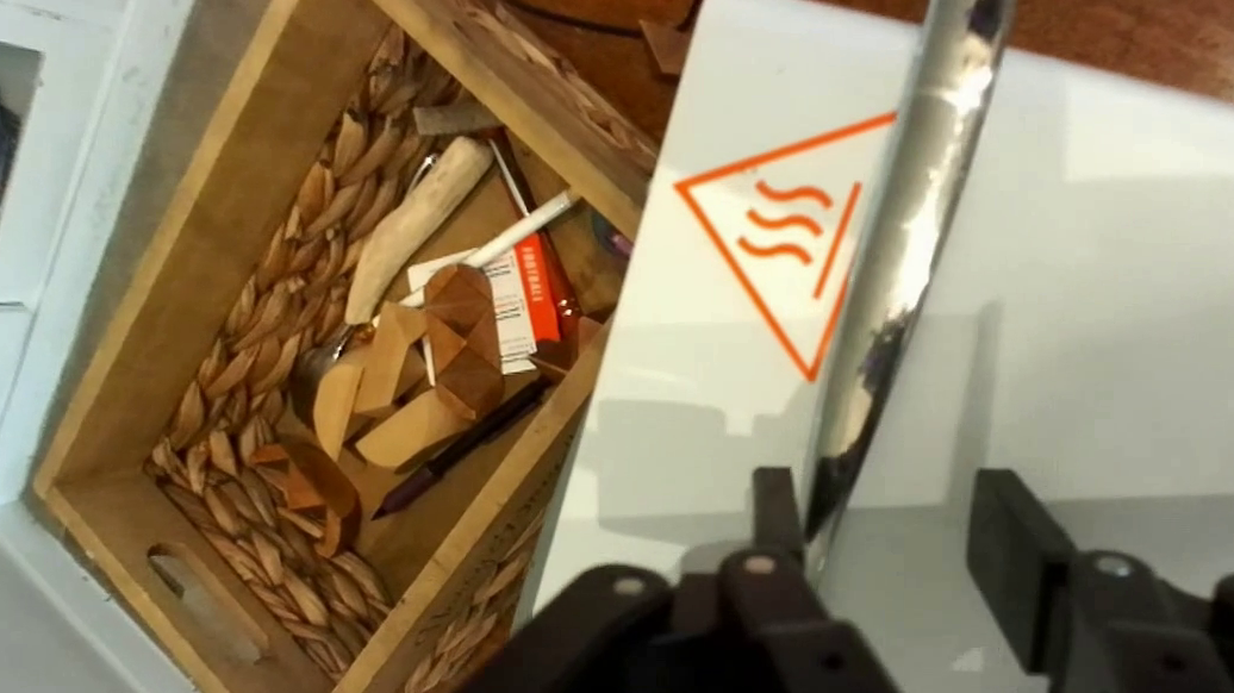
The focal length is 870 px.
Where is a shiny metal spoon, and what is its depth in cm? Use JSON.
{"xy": [905, 237], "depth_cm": 16.7}
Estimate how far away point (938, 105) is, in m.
0.163
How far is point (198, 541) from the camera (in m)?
0.445
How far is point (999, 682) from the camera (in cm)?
17.9
